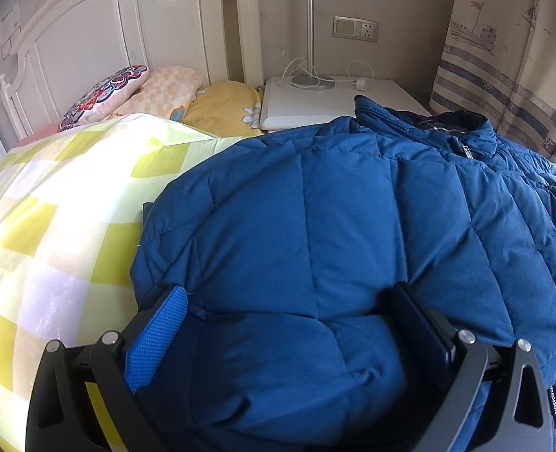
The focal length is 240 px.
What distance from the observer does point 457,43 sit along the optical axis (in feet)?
1.32

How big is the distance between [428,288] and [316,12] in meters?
0.87

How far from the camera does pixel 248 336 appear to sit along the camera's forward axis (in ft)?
0.29

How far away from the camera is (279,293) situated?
0.10 meters

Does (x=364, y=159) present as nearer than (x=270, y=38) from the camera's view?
Yes

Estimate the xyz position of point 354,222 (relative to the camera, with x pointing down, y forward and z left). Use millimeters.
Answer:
(-2, 110, -36)

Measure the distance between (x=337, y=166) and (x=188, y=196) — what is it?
85mm

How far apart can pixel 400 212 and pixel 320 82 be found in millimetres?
722

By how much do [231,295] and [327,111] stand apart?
0.57 m

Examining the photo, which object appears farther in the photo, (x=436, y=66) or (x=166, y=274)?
(x=436, y=66)

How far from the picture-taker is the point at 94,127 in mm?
196

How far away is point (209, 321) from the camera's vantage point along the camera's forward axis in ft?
0.33

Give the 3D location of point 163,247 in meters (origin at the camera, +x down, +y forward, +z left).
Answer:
(0.012, 0.120, 0.062)

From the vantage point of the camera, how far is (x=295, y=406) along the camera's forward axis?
0.212ft

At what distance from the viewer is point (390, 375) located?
0.07m

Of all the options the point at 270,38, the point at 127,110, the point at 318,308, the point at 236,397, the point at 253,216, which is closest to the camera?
the point at 236,397

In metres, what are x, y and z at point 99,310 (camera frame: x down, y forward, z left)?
(0.056, 0.121, 0.117)

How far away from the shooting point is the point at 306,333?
8.8 centimetres

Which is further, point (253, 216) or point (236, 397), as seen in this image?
point (253, 216)

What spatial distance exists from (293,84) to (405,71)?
1.524ft

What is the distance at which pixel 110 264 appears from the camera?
0.467 ft

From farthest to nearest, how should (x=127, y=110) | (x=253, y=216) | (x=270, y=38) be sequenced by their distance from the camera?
(x=270, y=38) > (x=127, y=110) > (x=253, y=216)

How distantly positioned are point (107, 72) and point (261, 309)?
1.04 meters
